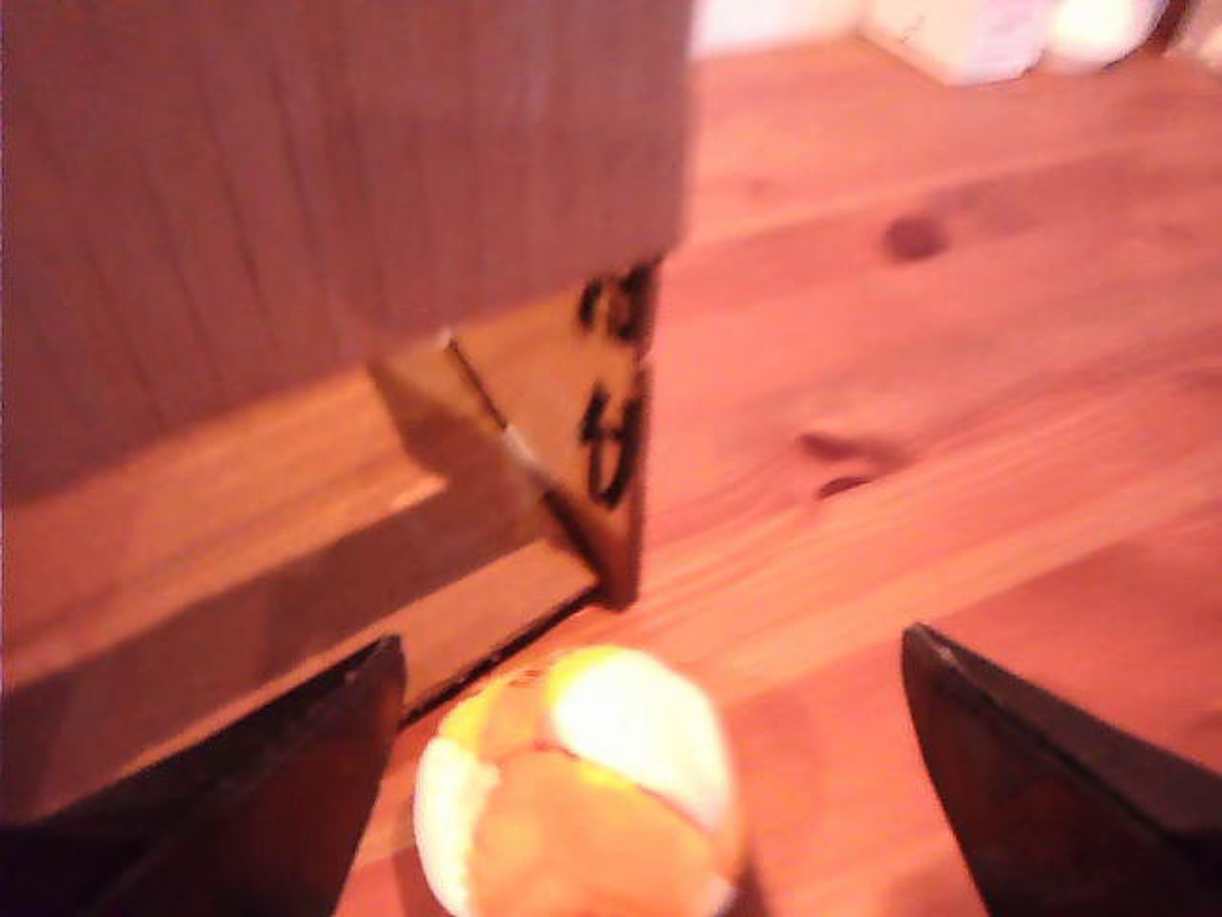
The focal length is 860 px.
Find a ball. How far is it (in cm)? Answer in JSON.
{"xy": [579, 793], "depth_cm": 14.0}
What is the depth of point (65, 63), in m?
0.079
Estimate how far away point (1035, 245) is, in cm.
36.0
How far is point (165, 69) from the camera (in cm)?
8.5
